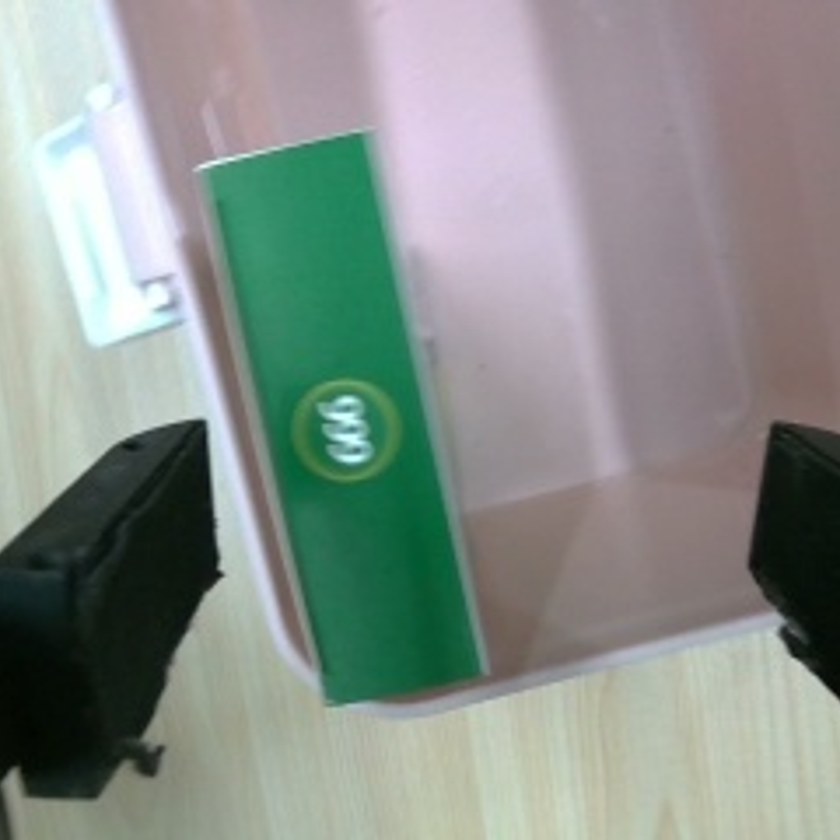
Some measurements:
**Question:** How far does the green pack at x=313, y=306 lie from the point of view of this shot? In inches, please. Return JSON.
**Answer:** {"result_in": 4.3}

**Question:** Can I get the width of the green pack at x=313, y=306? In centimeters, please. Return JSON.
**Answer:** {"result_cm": 2.4}

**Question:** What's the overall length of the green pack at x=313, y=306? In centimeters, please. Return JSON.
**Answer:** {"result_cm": 8.3}

